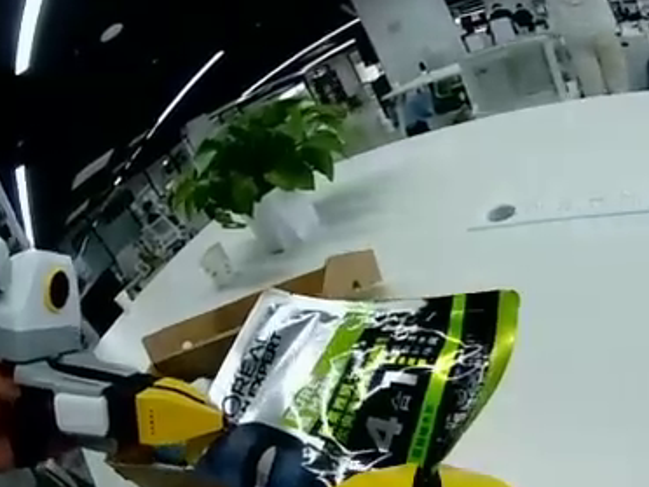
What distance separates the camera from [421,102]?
4.190 meters

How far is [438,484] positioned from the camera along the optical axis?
3.31 inches

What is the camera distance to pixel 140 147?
5.890 m

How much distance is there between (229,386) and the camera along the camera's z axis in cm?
19.1

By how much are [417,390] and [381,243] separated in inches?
17.52

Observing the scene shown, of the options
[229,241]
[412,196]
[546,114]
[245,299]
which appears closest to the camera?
[245,299]

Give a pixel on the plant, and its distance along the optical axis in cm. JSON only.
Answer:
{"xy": [264, 152], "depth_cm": 69.0}

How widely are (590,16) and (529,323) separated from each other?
2730 mm

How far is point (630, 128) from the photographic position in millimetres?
471

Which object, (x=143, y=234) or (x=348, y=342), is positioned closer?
(x=348, y=342)

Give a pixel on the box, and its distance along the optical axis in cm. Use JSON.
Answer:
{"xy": [353, 273], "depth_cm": 36.9}

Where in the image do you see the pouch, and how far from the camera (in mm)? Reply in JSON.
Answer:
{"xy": [372, 370], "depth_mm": 146}

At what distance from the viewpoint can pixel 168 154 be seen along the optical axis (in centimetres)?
610.3

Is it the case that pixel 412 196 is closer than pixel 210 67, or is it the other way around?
pixel 412 196

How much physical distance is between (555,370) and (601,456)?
0.081 metres

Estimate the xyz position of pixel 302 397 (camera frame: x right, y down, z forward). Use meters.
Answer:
(-0.012, 0.069, 0.158)

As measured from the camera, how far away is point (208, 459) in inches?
6.44

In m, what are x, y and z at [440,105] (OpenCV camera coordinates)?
(1.332, -1.749, 4.197)

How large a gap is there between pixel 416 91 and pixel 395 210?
4084mm

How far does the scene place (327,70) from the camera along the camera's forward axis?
5.740 metres
